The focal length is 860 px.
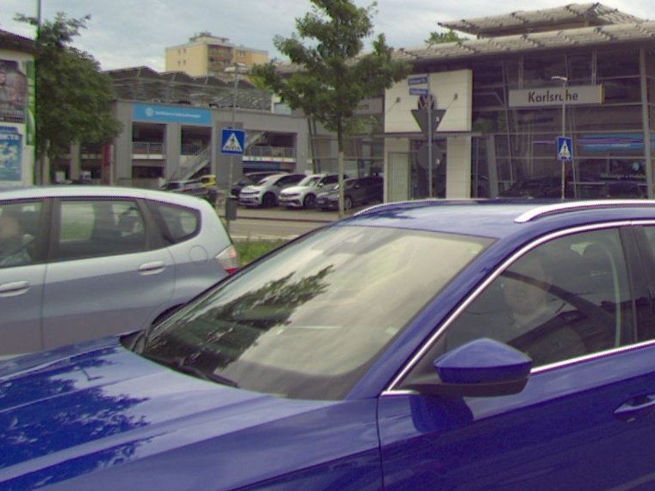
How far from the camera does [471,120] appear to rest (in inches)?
1661

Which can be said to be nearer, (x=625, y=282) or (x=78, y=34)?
(x=625, y=282)

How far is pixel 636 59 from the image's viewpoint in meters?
37.2

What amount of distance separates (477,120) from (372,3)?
26.0 meters

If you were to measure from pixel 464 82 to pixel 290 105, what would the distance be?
894 inches

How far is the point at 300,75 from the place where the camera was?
17523mm

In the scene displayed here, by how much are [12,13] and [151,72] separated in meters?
48.3

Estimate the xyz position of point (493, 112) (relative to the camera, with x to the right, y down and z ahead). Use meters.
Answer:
(8.17, -6.26, 41.14)

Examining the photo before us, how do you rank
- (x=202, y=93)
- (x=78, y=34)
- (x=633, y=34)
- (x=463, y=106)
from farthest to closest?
1. (x=202, y=93)
2. (x=463, y=106)
3. (x=633, y=34)
4. (x=78, y=34)

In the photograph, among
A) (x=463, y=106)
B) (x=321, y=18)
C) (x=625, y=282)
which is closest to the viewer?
(x=625, y=282)

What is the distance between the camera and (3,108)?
1817 centimetres

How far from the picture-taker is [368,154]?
2075 inches

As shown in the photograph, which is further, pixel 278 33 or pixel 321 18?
pixel 278 33

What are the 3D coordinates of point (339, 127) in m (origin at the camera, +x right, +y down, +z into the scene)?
(0.27, -2.22, 16.99)

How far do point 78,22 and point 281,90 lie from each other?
11.3 m

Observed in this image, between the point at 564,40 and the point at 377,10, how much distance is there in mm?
18769

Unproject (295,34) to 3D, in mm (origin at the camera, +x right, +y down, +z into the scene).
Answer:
(-599, -4125, 17533)

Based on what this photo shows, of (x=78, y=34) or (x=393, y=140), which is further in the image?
(x=393, y=140)

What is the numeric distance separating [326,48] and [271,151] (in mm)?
65472

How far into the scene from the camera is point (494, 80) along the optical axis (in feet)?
133

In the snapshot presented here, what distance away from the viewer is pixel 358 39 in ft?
53.4

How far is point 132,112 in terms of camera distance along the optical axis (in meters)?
70.3

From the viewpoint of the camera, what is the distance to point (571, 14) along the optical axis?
141ft
